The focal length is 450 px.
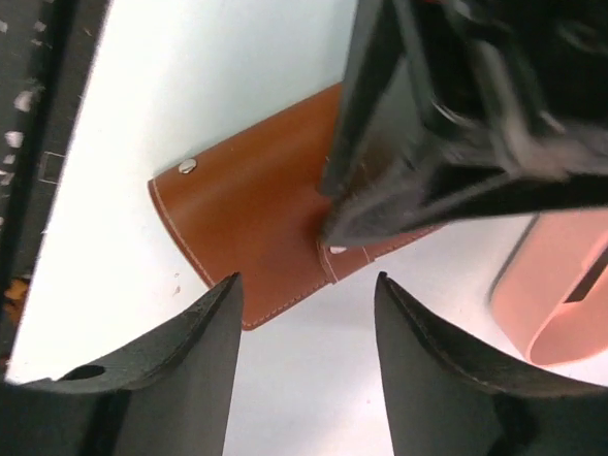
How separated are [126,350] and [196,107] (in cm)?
9.4

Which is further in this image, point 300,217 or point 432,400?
point 300,217

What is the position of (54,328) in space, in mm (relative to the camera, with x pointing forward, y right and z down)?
(190, -106, 43)

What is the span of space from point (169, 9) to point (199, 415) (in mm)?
114

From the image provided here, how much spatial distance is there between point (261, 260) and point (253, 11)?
8.4 centimetres

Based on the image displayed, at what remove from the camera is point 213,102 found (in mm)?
155

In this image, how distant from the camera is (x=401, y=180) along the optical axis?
0.295 feet

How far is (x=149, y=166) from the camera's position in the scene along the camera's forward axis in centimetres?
16.1

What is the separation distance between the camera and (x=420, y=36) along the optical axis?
74 millimetres

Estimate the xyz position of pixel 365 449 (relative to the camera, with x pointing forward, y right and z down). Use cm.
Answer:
(36.3, 5.1, 18.3)

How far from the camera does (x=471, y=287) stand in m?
0.271

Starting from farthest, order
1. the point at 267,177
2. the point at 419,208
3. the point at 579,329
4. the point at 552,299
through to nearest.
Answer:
the point at 579,329, the point at 552,299, the point at 267,177, the point at 419,208

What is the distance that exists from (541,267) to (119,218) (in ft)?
0.700

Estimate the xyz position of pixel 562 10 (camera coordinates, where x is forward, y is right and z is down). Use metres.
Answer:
(0.058, 0.034, -0.029)

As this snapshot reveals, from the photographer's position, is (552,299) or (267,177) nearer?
(267,177)

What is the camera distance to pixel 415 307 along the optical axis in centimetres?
11.2

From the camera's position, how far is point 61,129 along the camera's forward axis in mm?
145

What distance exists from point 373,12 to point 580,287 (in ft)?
0.920

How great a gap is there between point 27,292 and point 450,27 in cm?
17.8

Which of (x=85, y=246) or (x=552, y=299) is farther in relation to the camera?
(x=552, y=299)

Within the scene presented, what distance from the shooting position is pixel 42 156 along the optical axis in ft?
0.487

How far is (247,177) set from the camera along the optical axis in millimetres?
154

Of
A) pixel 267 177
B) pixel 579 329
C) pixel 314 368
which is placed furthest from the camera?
pixel 579 329
